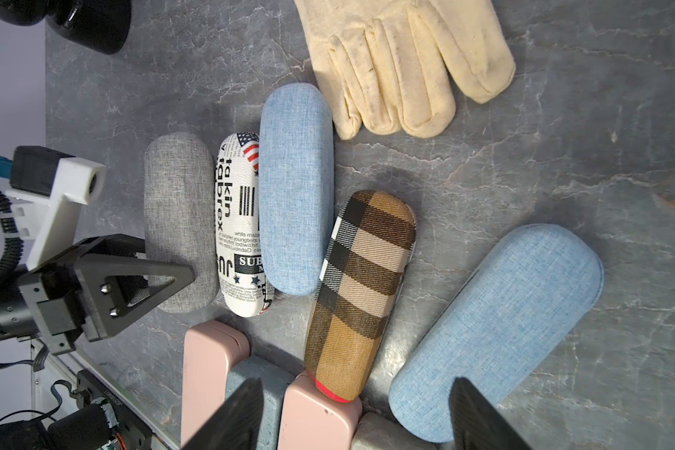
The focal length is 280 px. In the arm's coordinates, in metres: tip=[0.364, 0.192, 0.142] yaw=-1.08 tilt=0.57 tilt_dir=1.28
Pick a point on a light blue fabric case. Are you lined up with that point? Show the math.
Light blue fabric case: at (532, 288)
Spot straight below the gripper: (423, 298)
Offset right in the picture ≈ 0.066 m
Offset up in the picture ≈ 0.021 m
Picture right, in the arm's axes = (cos(yaw), sin(yaw)) = (cos(-1.08), sin(-1.08)) = (0.471, -0.882)
Picture up, in the arm's axes = (-sin(yaw), cos(yaw)) = (0.882, 0.471)
Move = offset right * picture right + offset up * picture up = 0.066 * (0.471, -0.882) + 0.021 * (0.882, 0.471) = (0.050, -0.048) m
Target = tip + move = (0.364, 0.192) + (0.050, -0.048) = (0.414, 0.144) m
Length of the move = sqrt(0.050^2 + (-0.048)^2) = 0.069 m
Lined up (within 0.02 m)? 0.069 >= 0.02, so no
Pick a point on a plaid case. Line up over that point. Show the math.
Plaid case: at (371, 243)
Spot straight below the gripper: (423, 298)
Offset right in the picture ≈ -0.029 m
Offset up in the picture ≈ 0.041 m
Picture right, in the arm's axes = (cos(yaw), sin(yaw)) = (cos(-1.08), sin(-1.08)) = (0.471, -0.882)
Picture up, in the arm's axes = (-sin(yaw), cos(yaw)) = (0.882, 0.471)
Move = offset right * picture right + offset up * picture up = -0.029 * (0.471, -0.882) + 0.041 * (0.882, 0.471) = (0.023, 0.045) m
Target = tip + move = (0.364, 0.192) + (0.023, 0.045) = (0.387, 0.237) m
Length of the move = sqrt(0.023^2 + 0.045^2) = 0.051 m
Already lined up (within 0.02 m)? 0.051 >= 0.02, so no
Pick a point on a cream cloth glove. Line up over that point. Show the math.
Cream cloth glove: at (379, 48)
Spot straight below the gripper: (423, 298)
Offset right in the picture ≈ -0.034 m
Offset up in the picture ≈ 0.172 m
Picture right, in the arm's axes = (cos(yaw), sin(yaw)) = (cos(-1.08), sin(-1.08)) = (0.471, -0.882)
Picture up, in the arm's axes = (-sin(yaw), cos(yaw)) = (0.882, 0.471)
Move = offset right * picture right + offset up * picture up = -0.034 * (0.471, -0.882) + 0.172 * (0.882, 0.471) = (0.136, 0.111) m
Target = tip + move = (0.364, 0.192) + (0.136, 0.111) = (0.500, 0.303) m
Length of the move = sqrt(0.136^2 + 0.111^2) = 0.176 m
Already lined up (within 0.02 m)? 0.176 >= 0.02, so no
